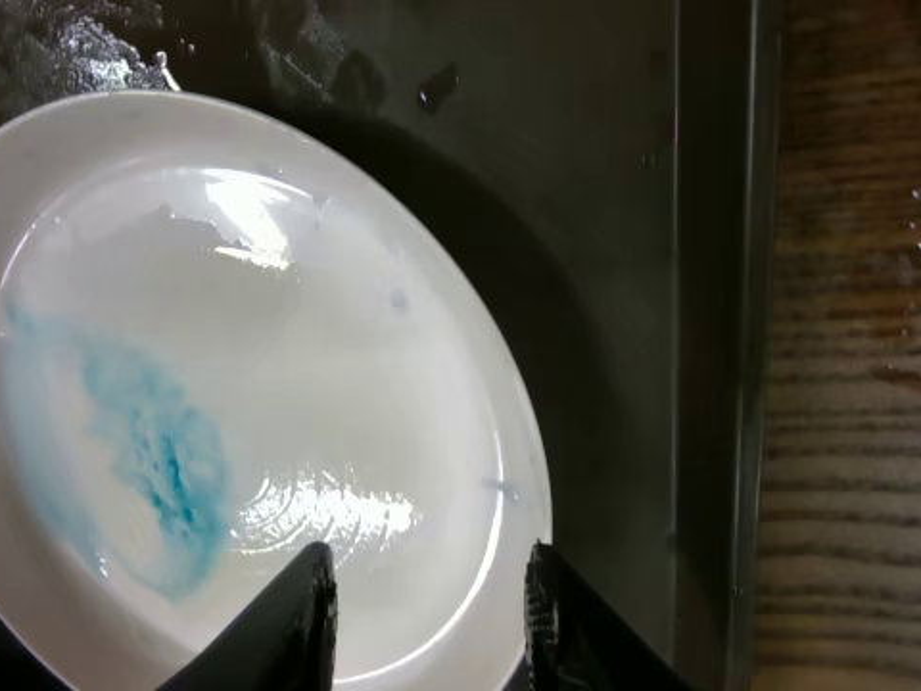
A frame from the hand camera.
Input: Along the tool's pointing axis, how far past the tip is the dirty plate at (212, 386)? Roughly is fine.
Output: 3 inches
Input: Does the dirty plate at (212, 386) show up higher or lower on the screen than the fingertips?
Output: higher
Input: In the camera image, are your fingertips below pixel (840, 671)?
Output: no
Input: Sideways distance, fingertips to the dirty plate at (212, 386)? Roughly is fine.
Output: 2 inches to the left
